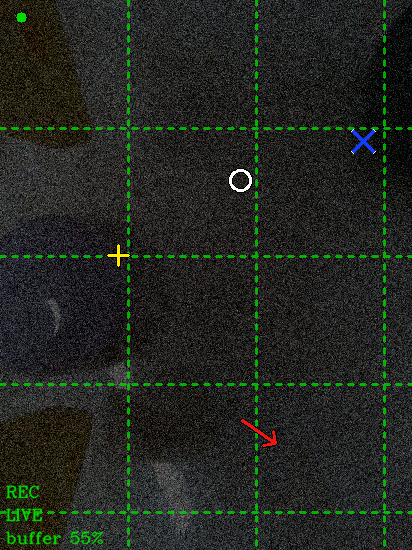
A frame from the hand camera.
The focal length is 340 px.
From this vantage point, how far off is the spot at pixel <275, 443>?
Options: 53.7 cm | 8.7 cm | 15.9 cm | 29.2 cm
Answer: 8.7 cm
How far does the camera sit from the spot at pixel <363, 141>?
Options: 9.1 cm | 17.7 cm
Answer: 9.1 cm
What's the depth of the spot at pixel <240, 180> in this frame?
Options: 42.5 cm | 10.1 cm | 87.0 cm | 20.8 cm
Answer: 10.1 cm
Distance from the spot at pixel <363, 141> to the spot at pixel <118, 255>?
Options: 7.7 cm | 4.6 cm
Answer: 7.7 cm
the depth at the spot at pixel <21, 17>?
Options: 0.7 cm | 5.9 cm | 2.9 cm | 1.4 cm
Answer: 5.9 cm
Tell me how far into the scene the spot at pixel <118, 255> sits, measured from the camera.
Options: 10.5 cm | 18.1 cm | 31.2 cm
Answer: 10.5 cm
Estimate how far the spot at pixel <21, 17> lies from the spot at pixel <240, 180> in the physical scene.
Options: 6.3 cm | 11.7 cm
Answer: 6.3 cm
